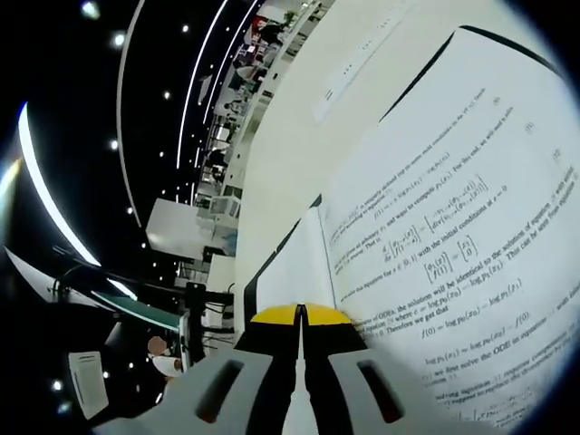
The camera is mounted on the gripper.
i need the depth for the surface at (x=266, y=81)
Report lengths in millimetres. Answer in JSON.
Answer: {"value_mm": 1632}
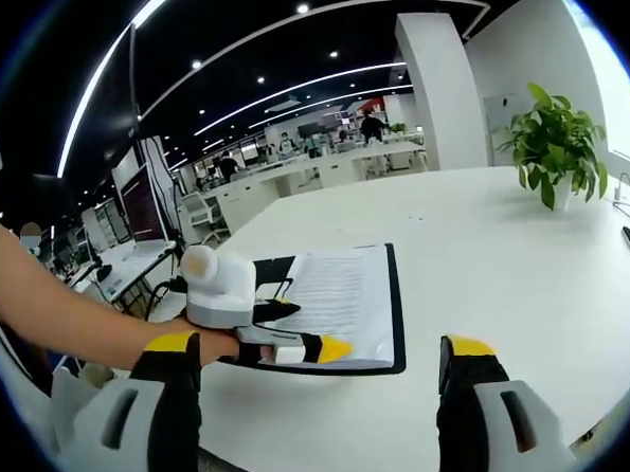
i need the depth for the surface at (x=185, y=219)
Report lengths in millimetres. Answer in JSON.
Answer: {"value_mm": 3104}
